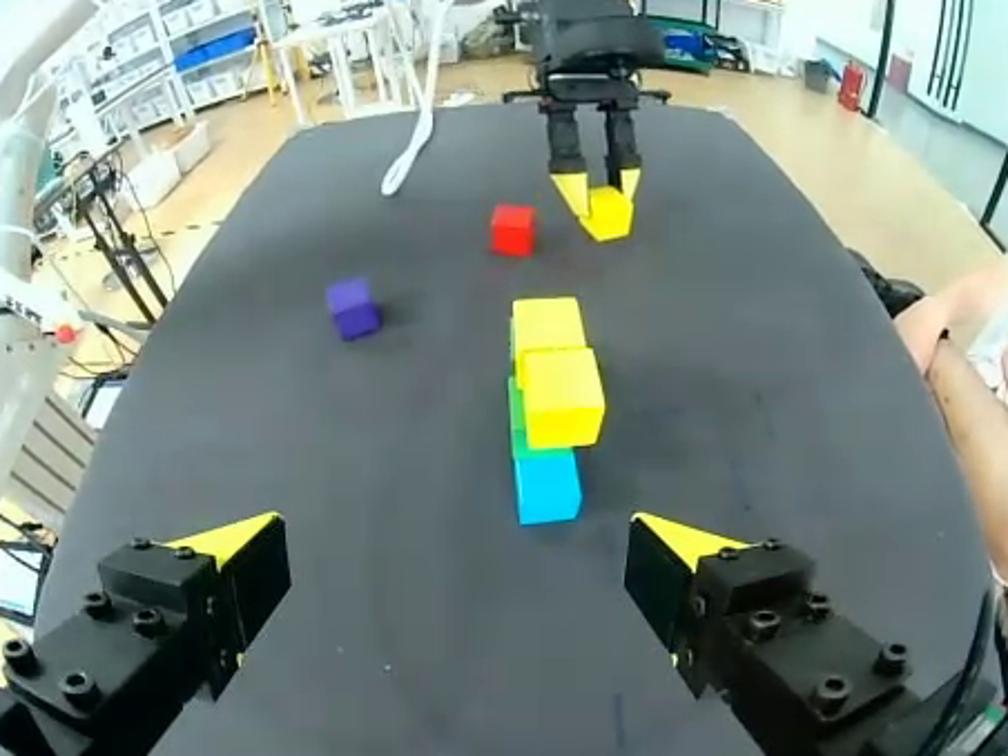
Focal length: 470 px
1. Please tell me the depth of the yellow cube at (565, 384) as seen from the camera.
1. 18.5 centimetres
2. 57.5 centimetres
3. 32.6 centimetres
1
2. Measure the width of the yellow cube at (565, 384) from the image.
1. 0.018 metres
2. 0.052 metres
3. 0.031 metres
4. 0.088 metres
3
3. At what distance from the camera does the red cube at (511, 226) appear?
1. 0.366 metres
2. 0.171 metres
1
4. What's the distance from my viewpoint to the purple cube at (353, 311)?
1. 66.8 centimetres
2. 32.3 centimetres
2
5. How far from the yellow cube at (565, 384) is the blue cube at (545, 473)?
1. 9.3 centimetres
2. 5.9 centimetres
2
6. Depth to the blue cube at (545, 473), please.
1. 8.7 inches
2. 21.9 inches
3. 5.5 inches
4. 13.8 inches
1
